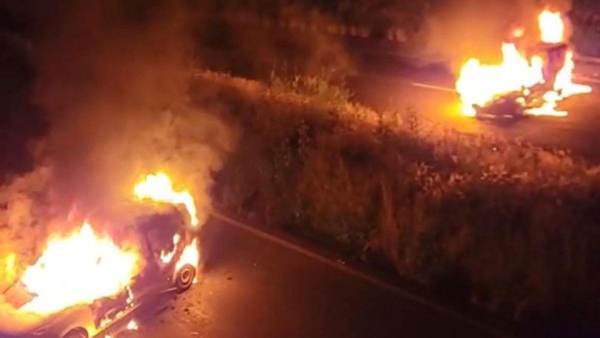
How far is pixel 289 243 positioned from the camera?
1047cm

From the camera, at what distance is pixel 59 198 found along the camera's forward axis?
12336 mm

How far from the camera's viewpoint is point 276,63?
1994 cm

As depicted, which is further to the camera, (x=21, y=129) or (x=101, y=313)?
(x=21, y=129)

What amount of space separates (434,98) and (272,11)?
9212 millimetres

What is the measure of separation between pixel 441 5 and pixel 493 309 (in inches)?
699

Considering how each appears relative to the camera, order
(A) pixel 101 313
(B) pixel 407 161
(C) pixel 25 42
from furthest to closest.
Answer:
(C) pixel 25 42 → (B) pixel 407 161 → (A) pixel 101 313

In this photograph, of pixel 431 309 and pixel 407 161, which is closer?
pixel 431 309

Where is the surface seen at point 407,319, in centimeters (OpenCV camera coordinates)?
(93, 130, 845)

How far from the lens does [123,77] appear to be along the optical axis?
1770cm

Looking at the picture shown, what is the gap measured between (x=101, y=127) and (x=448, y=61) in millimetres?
8975

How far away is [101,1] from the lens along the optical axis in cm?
2058

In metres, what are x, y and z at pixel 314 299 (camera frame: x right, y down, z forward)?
(0.13, 1.19, 8.87)

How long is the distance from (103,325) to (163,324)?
57cm

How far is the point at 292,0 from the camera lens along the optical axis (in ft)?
90.5

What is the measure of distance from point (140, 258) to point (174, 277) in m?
0.50

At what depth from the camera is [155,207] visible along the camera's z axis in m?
9.08

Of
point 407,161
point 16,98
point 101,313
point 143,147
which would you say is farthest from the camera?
point 16,98

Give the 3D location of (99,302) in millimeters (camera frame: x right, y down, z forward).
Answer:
(-1662, 1104, 8086)

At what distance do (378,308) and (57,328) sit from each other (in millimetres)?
2799

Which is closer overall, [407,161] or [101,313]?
[101,313]

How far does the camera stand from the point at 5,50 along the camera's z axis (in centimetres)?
2156

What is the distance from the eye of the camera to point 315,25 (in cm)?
2584
